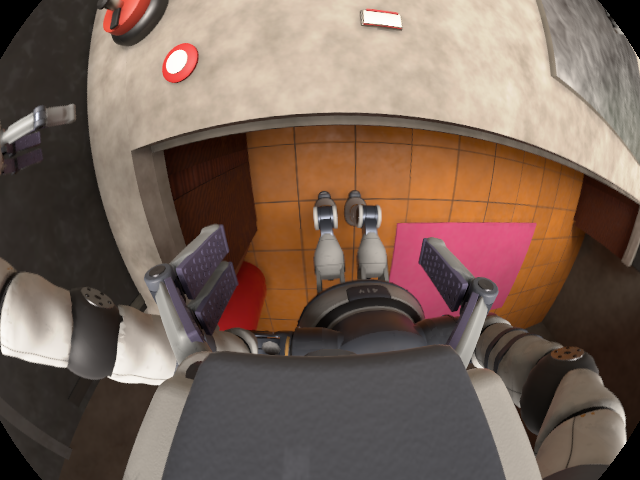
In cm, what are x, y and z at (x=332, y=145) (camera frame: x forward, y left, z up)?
(108.8, -6.5, 49.5)

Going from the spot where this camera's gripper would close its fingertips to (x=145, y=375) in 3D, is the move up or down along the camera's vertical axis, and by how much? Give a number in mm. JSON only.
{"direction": "down", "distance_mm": 123}

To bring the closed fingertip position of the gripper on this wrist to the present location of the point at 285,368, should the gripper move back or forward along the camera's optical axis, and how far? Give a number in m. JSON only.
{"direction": "back", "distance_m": 0.112}

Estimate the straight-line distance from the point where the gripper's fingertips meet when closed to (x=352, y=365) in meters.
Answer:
0.112

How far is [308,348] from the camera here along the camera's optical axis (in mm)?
315

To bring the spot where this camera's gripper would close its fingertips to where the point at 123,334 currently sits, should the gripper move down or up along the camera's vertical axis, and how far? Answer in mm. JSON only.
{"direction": "down", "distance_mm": 76}

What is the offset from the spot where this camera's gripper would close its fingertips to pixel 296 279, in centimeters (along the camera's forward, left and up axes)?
(135.7, 16.4, -26.1)

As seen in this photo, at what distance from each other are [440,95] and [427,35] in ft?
0.329

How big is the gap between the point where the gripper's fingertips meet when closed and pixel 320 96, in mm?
234

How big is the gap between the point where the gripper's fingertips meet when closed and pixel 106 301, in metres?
0.210

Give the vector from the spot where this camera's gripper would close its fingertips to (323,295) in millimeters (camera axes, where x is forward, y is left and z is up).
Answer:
(373, -5, -121)

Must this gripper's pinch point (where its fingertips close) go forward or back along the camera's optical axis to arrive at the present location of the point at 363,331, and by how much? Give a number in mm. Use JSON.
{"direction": "forward", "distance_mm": 199}

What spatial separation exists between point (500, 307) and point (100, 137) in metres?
2.869

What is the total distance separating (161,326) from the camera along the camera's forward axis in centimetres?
17.8

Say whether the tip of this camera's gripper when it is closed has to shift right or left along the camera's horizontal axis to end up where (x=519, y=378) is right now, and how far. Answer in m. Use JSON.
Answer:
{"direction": "right", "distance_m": 0.212}

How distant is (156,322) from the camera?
177 millimetres

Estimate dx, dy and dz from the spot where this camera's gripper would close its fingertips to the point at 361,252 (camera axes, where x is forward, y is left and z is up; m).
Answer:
(0.622, -0.140, -0.035)

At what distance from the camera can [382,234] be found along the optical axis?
1.328 m

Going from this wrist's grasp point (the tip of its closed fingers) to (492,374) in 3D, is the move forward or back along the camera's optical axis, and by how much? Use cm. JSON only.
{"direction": "back", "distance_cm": 10.1}

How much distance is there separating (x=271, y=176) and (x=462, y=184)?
45.72 inches
